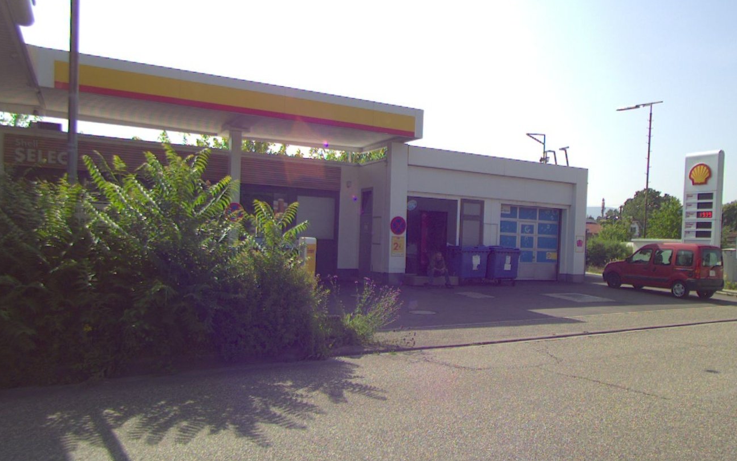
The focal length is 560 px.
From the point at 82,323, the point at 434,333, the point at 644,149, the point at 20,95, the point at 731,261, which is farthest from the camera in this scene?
the point at 644,149

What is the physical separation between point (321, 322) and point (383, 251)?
9.93 m

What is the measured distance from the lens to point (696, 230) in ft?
70.2

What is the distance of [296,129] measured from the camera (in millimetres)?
18523

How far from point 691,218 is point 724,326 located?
11.7 metres

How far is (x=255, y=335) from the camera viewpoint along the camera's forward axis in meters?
7.40

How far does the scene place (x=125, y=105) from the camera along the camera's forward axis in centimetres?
1617

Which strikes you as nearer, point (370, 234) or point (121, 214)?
point (121, 214)

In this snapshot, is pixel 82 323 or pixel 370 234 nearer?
pixel 82 323

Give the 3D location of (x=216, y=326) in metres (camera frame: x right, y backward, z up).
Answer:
(-1.94, -7.24, -1.19)

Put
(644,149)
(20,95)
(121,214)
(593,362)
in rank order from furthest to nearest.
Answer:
(644,149)
(20,95)
(593,362)
(121,214)

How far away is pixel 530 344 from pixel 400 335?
216 cm

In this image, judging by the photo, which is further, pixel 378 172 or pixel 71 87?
pixel 378 172

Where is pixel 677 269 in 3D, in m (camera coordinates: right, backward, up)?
(10.26, -18.25, -1.25)

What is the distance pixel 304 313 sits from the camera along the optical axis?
8.01 metres

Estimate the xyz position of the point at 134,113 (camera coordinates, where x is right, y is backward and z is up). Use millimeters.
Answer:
(-6977, -17140, 3348)

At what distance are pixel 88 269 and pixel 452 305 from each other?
27.5 ft

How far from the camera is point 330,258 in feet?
65.2

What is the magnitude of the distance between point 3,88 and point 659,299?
19001mm

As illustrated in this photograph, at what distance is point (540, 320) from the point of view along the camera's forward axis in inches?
451

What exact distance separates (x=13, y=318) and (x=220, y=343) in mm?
2271

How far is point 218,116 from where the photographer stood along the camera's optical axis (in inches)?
662

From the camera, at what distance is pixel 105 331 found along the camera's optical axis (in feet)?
21.8
